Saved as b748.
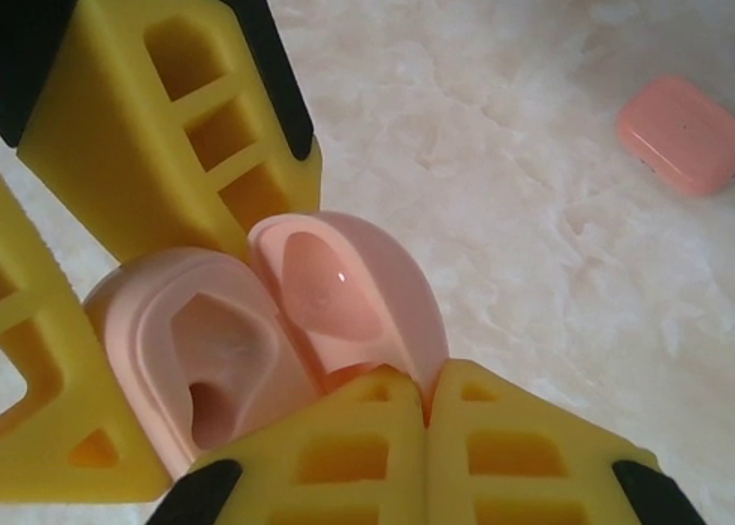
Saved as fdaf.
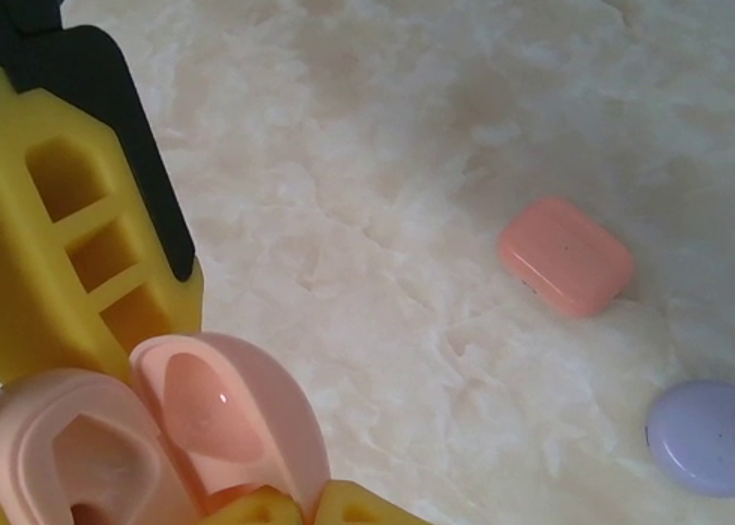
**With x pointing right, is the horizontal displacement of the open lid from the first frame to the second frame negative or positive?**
Negative

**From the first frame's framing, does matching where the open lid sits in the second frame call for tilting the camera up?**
Yes

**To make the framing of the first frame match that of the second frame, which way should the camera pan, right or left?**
Right

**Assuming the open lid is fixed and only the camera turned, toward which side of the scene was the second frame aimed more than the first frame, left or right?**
Right

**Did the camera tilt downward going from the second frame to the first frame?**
Yes

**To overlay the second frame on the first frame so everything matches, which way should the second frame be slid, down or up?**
Up

